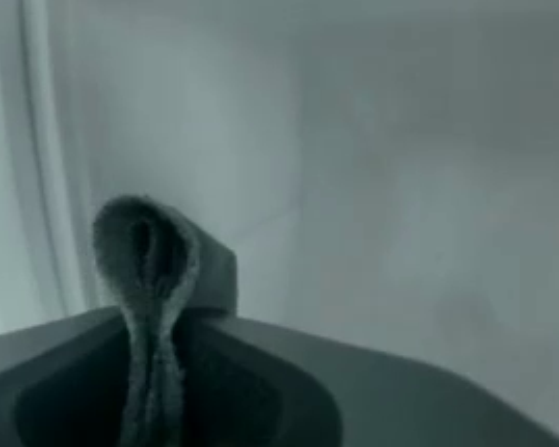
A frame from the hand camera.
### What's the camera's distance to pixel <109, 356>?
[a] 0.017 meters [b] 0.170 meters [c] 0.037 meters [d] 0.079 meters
d

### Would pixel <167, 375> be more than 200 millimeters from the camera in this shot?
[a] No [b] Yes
a

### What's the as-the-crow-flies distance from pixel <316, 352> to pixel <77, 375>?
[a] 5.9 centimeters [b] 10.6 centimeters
a

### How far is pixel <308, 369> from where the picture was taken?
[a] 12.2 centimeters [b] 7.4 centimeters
b

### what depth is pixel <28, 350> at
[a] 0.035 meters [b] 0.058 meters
b

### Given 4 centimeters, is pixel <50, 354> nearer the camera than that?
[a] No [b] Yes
a

